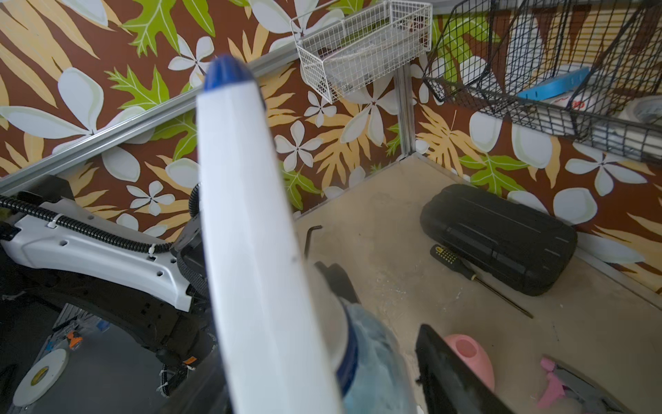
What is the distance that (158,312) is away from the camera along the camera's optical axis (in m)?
0.395

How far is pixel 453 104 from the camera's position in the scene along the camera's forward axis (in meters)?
0.594

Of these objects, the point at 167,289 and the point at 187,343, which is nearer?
the point at 167,289

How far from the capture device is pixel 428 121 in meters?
0.714

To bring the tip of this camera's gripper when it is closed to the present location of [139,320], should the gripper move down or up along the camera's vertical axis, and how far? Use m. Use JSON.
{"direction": "down", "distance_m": 0.119}

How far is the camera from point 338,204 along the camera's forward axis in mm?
741

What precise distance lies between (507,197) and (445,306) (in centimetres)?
31.7

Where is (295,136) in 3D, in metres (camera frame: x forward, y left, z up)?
(0.676, 0.099, 0.191)

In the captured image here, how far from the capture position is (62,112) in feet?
1.505

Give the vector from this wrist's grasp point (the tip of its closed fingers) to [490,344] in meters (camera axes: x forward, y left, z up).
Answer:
(0.292, -0.268, -0.164)

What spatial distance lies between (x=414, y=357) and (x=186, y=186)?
2.134 feet

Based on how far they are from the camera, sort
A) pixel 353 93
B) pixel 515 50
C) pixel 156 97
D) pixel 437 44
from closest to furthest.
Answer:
1. pixel 515 50
2. pixel 156 97
3. pixel 437 44
4. pixel 353 93

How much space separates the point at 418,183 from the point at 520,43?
366 mm

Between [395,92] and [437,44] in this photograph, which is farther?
[395,92]

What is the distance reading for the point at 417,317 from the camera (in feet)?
1.472

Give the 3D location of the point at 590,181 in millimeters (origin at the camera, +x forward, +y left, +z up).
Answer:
(400, -450, 40)

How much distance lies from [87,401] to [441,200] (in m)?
0.933

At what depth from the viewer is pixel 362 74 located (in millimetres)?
490

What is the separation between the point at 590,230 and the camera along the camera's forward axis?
1.421ft

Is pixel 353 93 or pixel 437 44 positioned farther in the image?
pixel 353 93

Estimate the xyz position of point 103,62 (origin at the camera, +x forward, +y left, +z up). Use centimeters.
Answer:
(44.7, 43.7, 25.9)

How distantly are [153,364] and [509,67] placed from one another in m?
0.965

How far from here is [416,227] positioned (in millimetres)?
591

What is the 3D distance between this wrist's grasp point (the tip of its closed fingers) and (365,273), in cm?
47.0

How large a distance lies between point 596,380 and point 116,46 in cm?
94.2

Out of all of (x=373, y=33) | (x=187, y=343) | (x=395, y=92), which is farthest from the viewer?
(x=395, y=92)

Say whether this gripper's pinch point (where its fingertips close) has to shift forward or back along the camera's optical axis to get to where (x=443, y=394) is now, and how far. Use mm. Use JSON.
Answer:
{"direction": "back", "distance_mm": 20}
